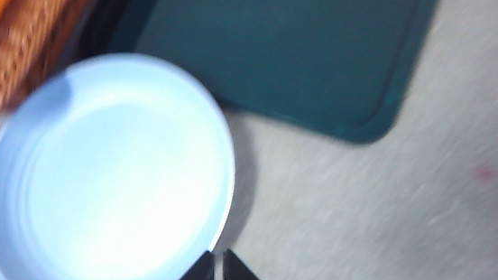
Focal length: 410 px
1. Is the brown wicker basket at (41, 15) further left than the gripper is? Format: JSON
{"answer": true}
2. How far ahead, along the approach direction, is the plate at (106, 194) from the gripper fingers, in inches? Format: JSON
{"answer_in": 7.4}
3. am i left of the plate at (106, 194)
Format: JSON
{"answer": false}
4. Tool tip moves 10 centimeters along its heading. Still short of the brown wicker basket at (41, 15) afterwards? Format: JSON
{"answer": true}
